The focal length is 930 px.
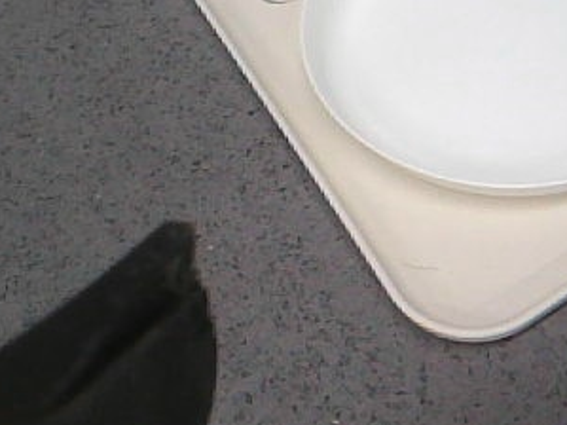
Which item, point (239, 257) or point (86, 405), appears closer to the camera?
point (86, 405)

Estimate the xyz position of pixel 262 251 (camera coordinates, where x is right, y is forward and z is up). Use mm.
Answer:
(-8, 364, -14)

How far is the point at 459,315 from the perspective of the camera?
1.080 feet

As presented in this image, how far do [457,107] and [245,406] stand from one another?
141 millimetres

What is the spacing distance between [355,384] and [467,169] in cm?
9.1

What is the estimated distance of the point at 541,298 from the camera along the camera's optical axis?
325 mm

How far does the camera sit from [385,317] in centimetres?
33.8

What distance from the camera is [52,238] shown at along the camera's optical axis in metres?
0.390

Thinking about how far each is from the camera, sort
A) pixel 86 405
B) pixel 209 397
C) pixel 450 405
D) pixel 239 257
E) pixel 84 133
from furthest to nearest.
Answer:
pixel 84 133 > pixel 239 257 > pixel 450 405 > pixel 209 397 > pixel 86 405

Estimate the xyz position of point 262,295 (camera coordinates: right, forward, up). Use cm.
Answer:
(-0.7, 35.5, -3.0)

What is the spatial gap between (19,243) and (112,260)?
0.041 m

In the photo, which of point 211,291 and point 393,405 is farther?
point 211,291

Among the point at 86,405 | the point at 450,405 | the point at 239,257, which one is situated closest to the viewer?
the point at 86,405

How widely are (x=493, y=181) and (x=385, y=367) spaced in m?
0.080

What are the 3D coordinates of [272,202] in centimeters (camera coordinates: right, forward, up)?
(-0.4, 37.5, 0.4)

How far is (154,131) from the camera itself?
408mm

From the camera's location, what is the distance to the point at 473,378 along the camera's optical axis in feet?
1.046

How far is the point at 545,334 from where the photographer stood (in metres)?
0.320

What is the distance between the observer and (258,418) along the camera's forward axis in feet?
1.084

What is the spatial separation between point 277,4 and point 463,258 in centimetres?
16.1

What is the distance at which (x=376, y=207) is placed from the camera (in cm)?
36.0

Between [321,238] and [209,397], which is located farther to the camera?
[321,238]

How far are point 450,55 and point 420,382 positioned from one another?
0.142 metres
